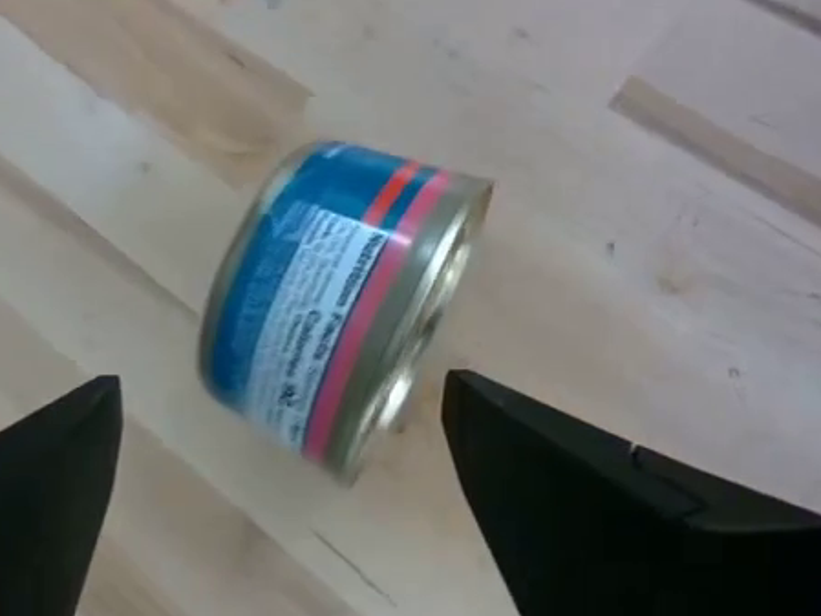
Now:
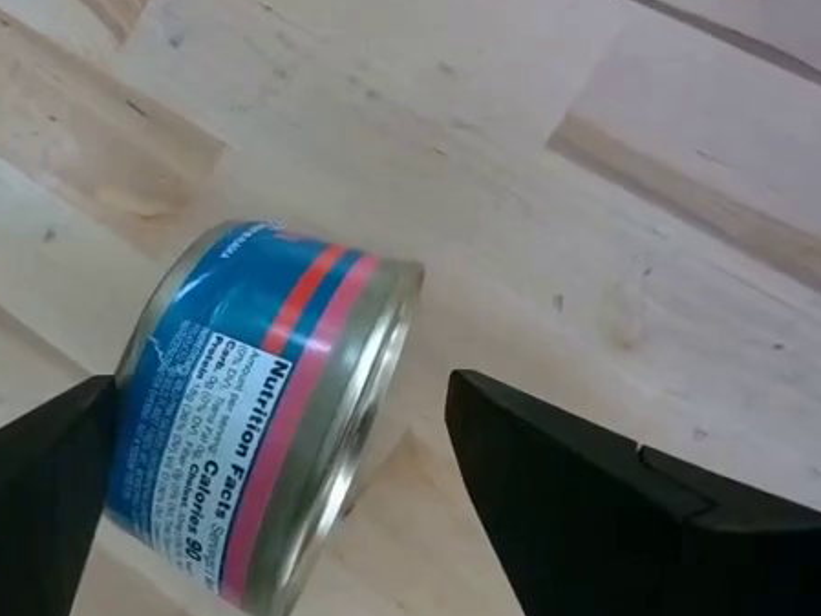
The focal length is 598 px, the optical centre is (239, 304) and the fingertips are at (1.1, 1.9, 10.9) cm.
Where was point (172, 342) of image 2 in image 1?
[285, 216]
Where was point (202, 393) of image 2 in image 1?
[310, 255]
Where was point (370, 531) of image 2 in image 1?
[423, 449]
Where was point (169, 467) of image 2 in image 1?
[275, 317]
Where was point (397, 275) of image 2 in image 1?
[468, 188]
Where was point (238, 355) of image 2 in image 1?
[342, 226]
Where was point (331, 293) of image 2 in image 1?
[413, 196]
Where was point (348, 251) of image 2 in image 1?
[424, 167]
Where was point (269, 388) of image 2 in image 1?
[368, 251]
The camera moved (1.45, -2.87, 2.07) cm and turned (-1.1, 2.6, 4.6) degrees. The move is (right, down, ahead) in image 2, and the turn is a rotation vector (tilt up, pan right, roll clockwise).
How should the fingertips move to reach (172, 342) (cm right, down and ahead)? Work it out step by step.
Same point in image 1: (285, 216)
Lens distortion: small
With the camera's turn undone = (285, 216) rotated by (1.1, -2.6, -4.6) degrees = (250, 202)
Parallax in y = 202 - 342 = -140 px
Pixels from centre = 202 - 304 = -102 px
Depth = (focal length × move down - pixels from centre × move ahead) / parallax = (598 × (-2.87) - (-102) × 2.07) / (-140) = (-1716.26 - (-211.14)) / (-140) = -1505.12 / (-140) = 10.8 cm
Right of the camera = (x - centre x) × depth / focal length = (172 - 239) × 10.8 / 598 = -1.2 cm
Down from the camera = (y - centre y) × depth / focal length = (342 - 304) × 10.8 / 598 = 0.7 cm
From the fingertips = (right, down, depth) - fingertips = (-1.2, 0.7, 10.8) - (1.1, 1.9, 10.9) = (-2.3, -1.2, -0.1) cm
Is that point where the fingertips would close? maybe
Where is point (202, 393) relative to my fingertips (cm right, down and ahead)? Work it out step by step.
Same point in image 1: (310, 255)
Lens distortion: small
With the camera's turn undone = (310, 255) rotated by (1.1, -2.6, -4.6) degrees = (278, 239)
Parallax in y = 239 - 393 = -154 px
Pixels from centre = 239 - 304 = -65 px
Depth = (focal length × move down - pixels from centre × move ahead) / parallax = (598 × (-2.87) - (-65) × 2.07) / (-154) = (-1716.26 - (-134.55)) / (-154) = -1581.71 / (-154) = 10.3 cm
Right of the camera = (x - centre x) × depth / focal length = (202 - 239) × 10.3 / 598 = -0.6 cm
Down from the camera = (y - centre y) × depth / focal length = (393 - 304) × 10.3 / 598 = 1.5 cm
From the fingertips = (right, down, depth) - fingertips = (-0.6, 1.5, 10.3) - (1.1, 1.9, 10.9) = (-1.7, -0.4, -0.6) cm
Is that point where the fingertips would close? yes
